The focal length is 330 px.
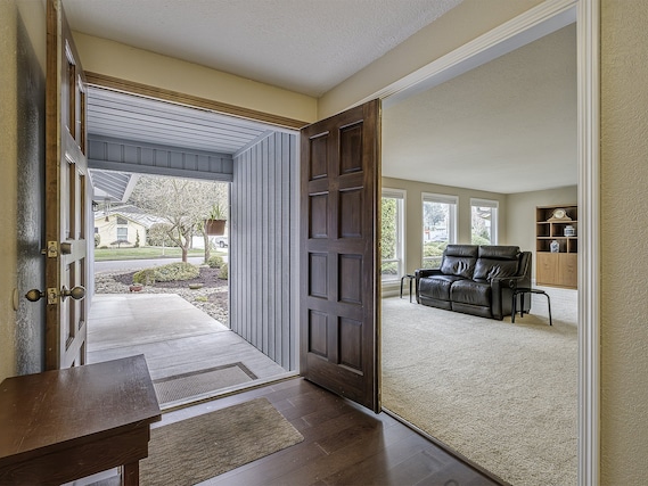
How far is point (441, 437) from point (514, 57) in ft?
8.55

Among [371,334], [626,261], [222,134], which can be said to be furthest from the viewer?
[222,134]

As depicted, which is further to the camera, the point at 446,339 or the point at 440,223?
the point at 440,223

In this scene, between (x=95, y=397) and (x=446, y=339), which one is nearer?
(x=95, y=397)

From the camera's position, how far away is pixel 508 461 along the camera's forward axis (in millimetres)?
1863

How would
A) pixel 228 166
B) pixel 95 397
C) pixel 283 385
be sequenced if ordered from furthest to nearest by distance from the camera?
pixel 228 166 → pixel 283 385 → pixel 95 397

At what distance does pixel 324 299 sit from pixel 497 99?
2.45 m

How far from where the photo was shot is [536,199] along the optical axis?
900 cm

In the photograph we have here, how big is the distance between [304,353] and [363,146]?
172 centimetres

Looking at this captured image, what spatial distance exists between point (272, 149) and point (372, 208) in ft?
6.39

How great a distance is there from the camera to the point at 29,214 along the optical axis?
1.29 m

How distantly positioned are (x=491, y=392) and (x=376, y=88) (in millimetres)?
2502

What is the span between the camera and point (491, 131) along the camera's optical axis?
4.12 metres

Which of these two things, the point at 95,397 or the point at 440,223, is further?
the point at 440,223

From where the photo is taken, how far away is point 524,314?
5.41 m

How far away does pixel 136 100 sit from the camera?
2195mm

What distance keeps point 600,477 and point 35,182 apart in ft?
8.45

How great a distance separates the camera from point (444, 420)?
7.42ft

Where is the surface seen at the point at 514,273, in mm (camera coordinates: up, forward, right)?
(-492, 5479, 3030)

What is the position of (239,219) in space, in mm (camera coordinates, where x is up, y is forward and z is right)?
(351, 4837, -1245)

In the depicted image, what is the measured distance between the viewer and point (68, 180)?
147 centimetres

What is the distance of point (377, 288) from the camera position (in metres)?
2.24

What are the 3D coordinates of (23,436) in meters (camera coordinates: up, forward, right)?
(-0.47, 0.78, -0.74)
